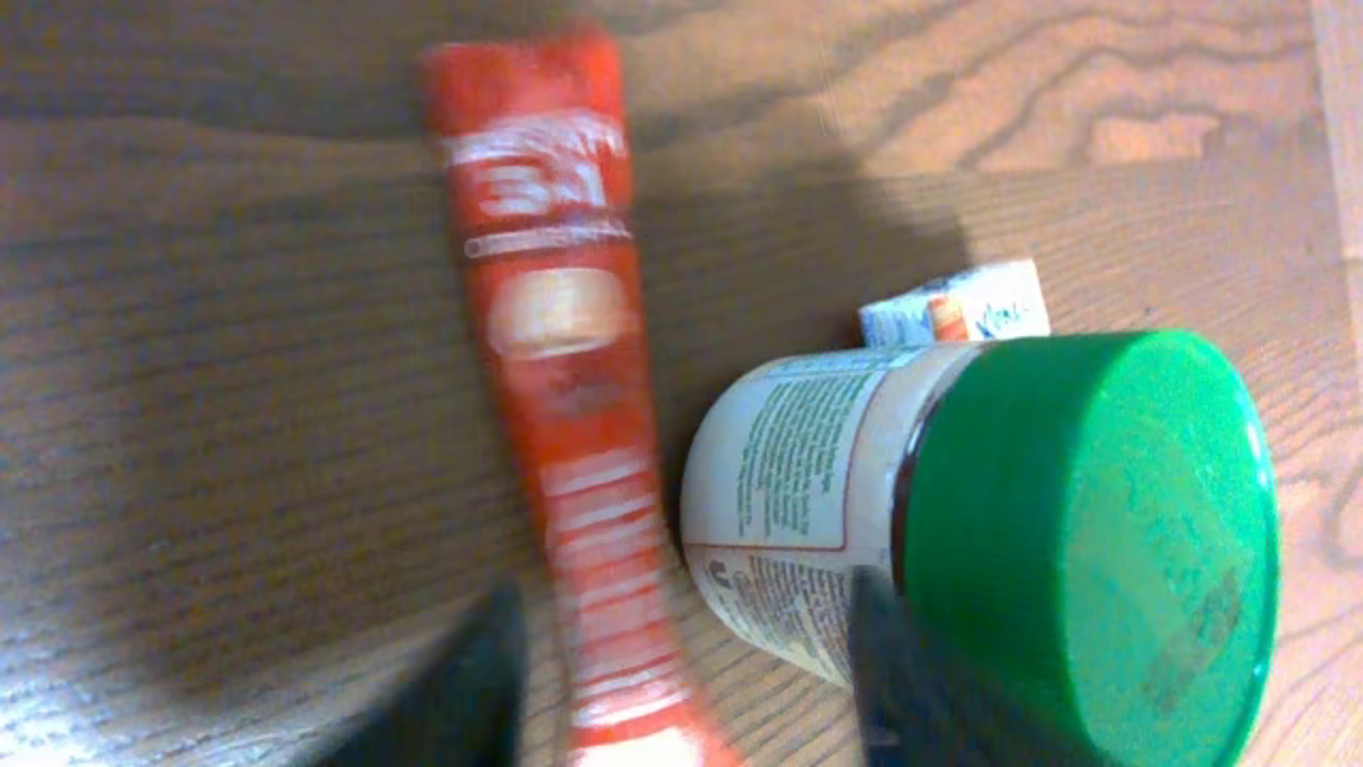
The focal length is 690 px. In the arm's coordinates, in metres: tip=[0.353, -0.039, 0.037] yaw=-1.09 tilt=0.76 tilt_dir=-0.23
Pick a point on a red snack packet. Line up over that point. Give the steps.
Red snack packet: at (527, 113)
Where the gripper would land: (549, 584)
Offset right in the image ≈ -0.012 m
Offset up in the image ≈ 0.087 m
Image right, in the arm's axes = (cos(yaw), sin(yaw)) = (cos(-1.09), sin(-1.09)) = (0.462, -0.887)
Image up, in the arm's axes = (-sin(yaw), cos(yaw)) = (0.887, 0.462)
Move = offset right · image right + offset up · image up = -0.012 · (0.462, -0.887) + 0.087 · (0.887, 0.462) = (0.072, 0.051) m
Target = tip + move = (0.353, -0.039) + (0.072, 0.051) = (0.425, 0.012) m
Length of the move = √(0.072² + 0.051²) = 0.088 m
Already lined up (within 0.02 m)? 0.088 ≥ 0.02, so no
